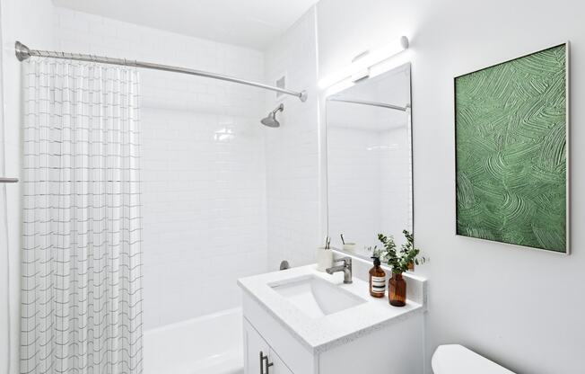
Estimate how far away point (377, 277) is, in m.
1.278
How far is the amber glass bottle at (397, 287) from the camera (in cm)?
118.4
